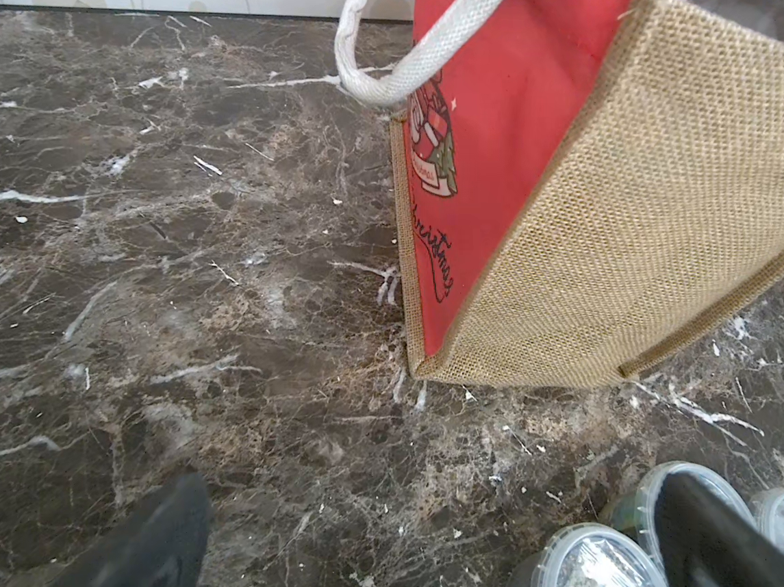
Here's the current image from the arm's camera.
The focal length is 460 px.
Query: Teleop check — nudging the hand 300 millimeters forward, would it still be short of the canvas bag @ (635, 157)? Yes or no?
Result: no
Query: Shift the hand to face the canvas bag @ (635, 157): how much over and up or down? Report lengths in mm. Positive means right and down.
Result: 82, -33
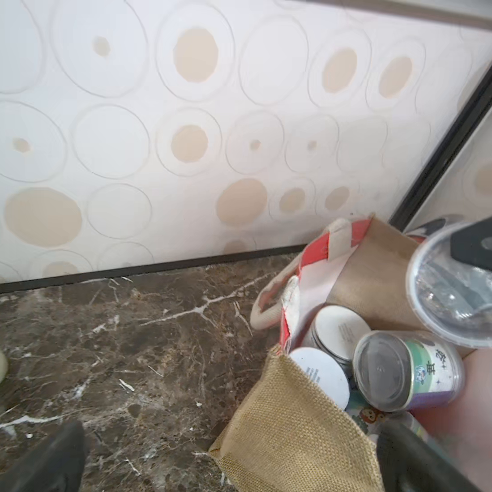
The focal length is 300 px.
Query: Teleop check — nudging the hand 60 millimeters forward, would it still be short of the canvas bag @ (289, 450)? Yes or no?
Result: yes
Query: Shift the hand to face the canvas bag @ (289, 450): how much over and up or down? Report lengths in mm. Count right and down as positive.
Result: 48, 150
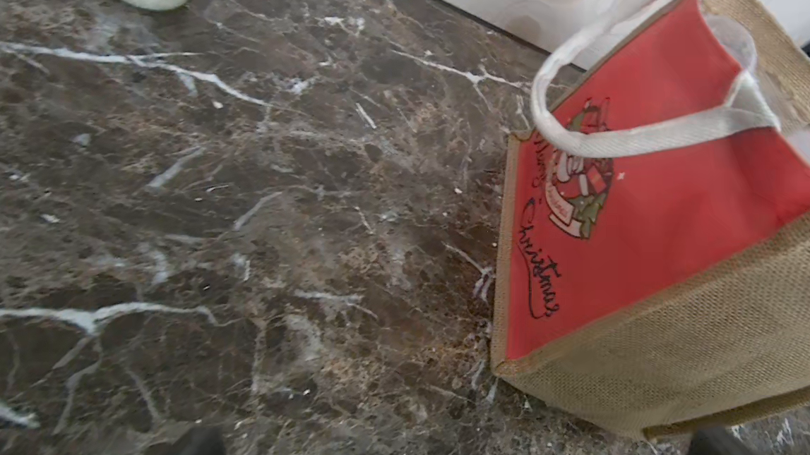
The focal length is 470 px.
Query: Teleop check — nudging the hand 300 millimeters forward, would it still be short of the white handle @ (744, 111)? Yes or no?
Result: no
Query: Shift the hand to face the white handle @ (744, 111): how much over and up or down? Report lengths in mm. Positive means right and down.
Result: 150, -10
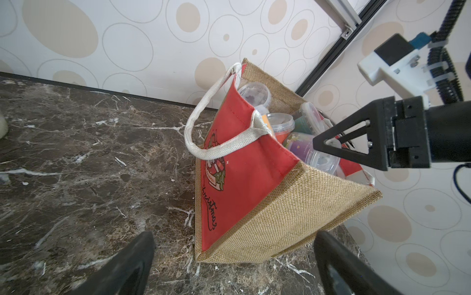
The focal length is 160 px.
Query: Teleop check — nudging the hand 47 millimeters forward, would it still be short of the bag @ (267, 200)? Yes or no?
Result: yes
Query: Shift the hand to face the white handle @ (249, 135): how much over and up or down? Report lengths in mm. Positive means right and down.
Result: 18, -13
